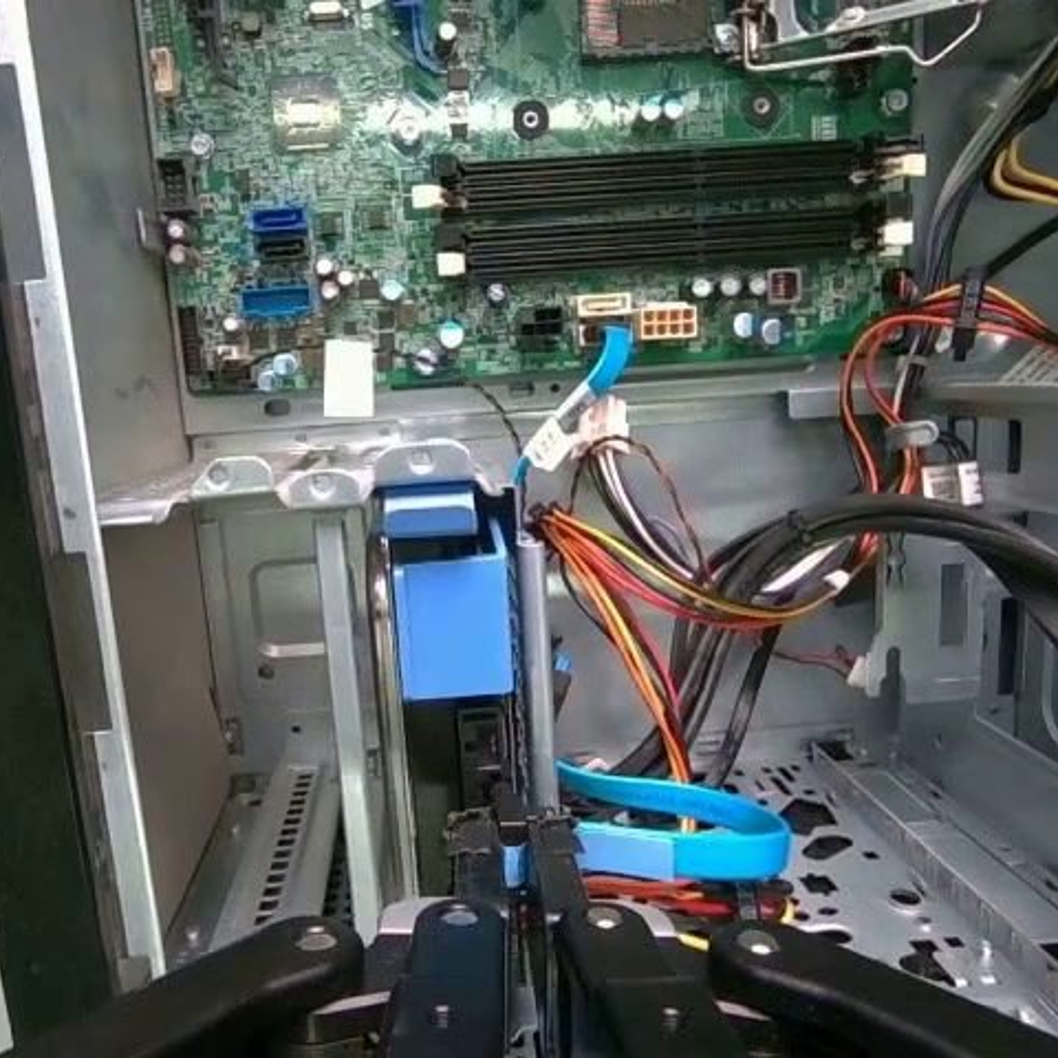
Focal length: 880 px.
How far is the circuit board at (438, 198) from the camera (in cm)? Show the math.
Physical size ≈ 23.1 cm
Edge pixels: (162, 198), (893, 198)
Apparent size = 893 − 162 = 731 px
Depth = focal length × physical size / apparent size = 880 × 23.1 / 731 = 27.8 cm
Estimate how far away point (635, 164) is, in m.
0.28
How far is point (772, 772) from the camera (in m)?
0.32
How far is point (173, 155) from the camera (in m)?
0.27
